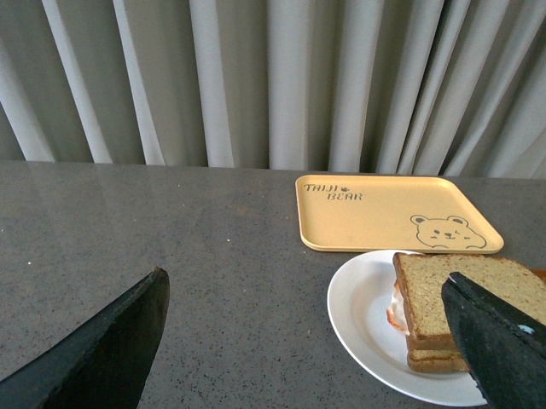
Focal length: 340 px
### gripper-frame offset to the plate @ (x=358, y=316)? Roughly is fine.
87 mm to the right, 223 mm down and 190 mm forward

